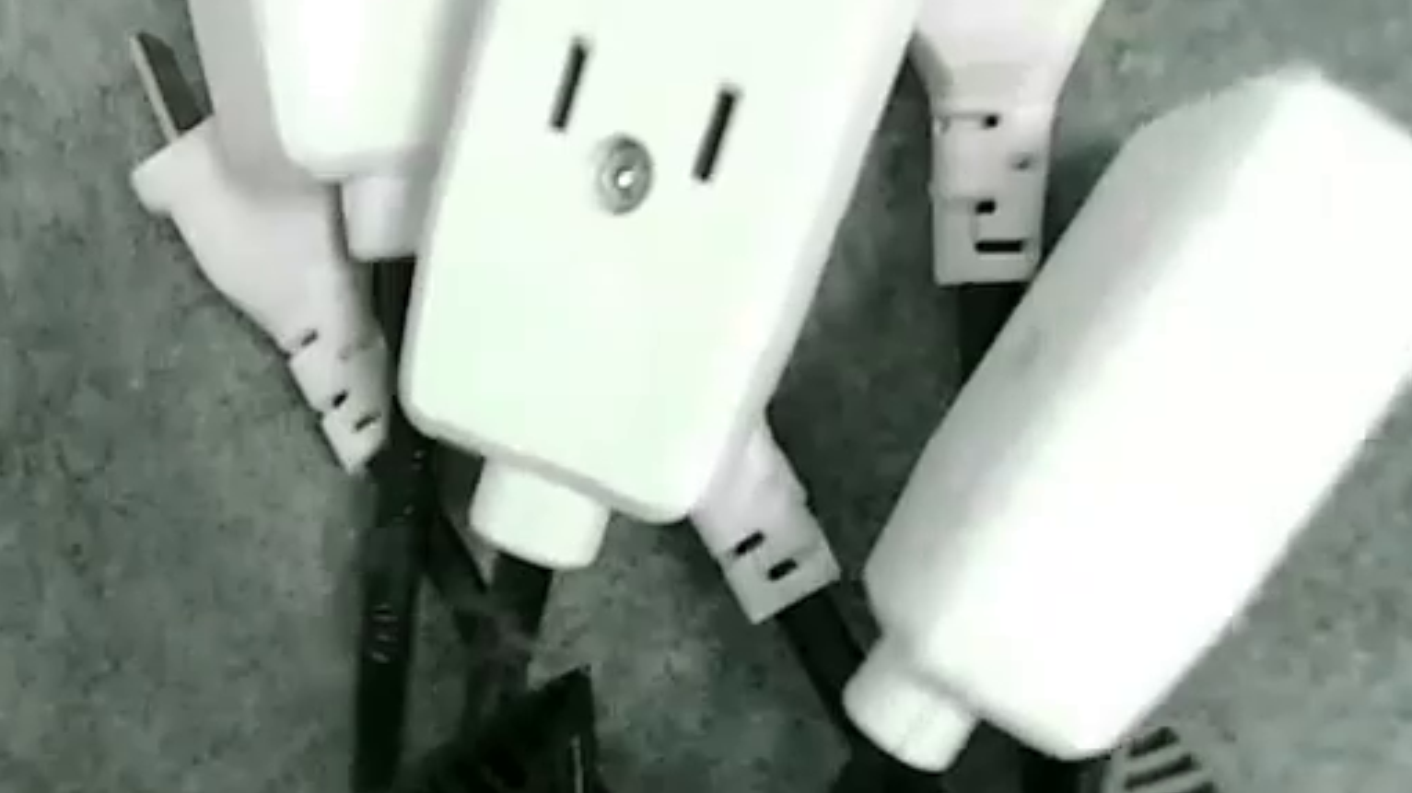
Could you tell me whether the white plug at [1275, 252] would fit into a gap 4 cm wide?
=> yes
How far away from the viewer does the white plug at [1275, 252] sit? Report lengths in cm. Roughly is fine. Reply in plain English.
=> The white plug at [1275, 252] is at a depth of 8 cm.
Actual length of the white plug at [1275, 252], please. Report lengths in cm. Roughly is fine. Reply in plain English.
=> The length of the white plug at [1275, 252] is about 5 cm.
